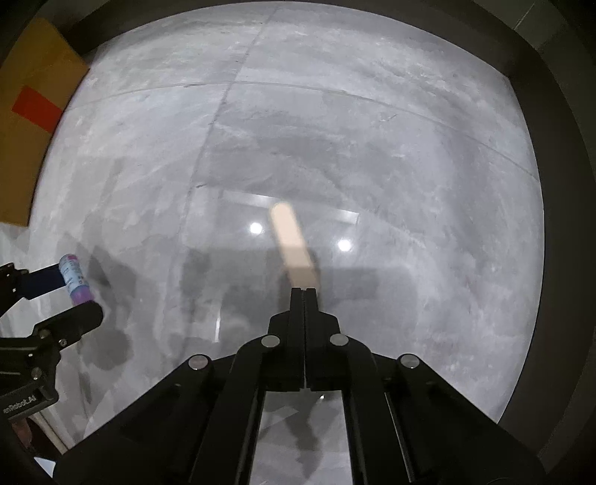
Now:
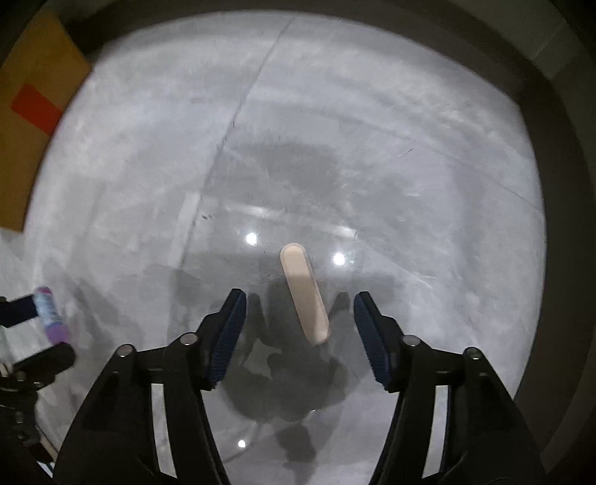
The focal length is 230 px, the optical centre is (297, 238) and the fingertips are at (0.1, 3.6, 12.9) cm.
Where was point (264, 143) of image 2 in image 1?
[253, 117]
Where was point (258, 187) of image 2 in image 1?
[247, 156]
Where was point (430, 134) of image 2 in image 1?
[415, 102]
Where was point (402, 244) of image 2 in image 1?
[389, 202]
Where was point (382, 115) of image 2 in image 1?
[365, 85]
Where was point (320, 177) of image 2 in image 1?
[305, 143]
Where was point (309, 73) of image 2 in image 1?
[294, 53]
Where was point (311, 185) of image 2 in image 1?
[297, 151]
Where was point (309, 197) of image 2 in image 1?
[296, 161]
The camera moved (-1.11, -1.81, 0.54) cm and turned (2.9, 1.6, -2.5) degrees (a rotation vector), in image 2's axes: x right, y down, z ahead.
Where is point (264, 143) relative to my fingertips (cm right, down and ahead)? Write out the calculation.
Same point in image 1: (253, 117)
Lens distortion: too large to triangulate
Depth ≈ 16.1 cm
Right of the camera ≈ -2.5 cm
Down from the camera ≈ -7.1 cm
Offset = (right, down, depth) - fingertips = (-2.5, -7.1, 16.1) - (0.1, 3.6, 12.9) = (-2.6, -10.7, 3.2) cm
If I closed now, would that point be between the fingertips? no
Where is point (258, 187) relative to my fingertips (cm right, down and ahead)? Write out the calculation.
Same point in image 1: (247, 156)
Lens distortion: too large to triangulate
Depth ≈ 15.7 cm
Right of the camera = (x - centre x) · depth / focal length = (258 - 297) · 15.7 / 230 = -2.7 cm
Down from the camera = (y - centre y) · depth / focal length = (187 - 238) · 15.7 / 230 = -3.5 cm
Offset = (right, down, depth) - fingertips = (-2.7, -3.5, 15.7) - (0.1, 3.6, 12.9) = (-2.8, -7.1, 2.8) cm
If I closed now, would that point be between the fingertips? no
